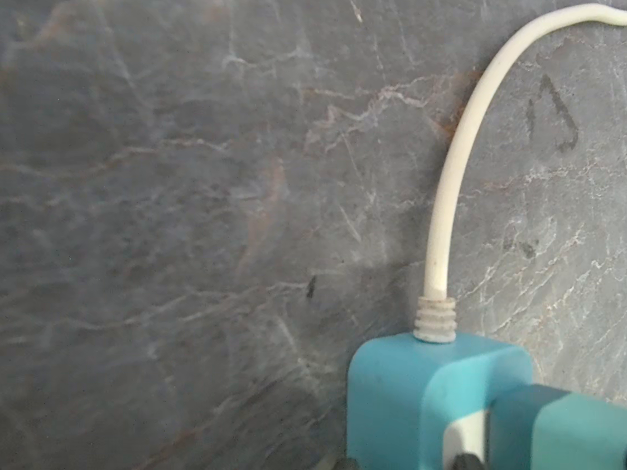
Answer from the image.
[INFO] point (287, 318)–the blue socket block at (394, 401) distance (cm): 3
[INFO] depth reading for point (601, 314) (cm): 19
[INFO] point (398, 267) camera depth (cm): 12
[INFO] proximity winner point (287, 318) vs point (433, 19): point (287, 318)
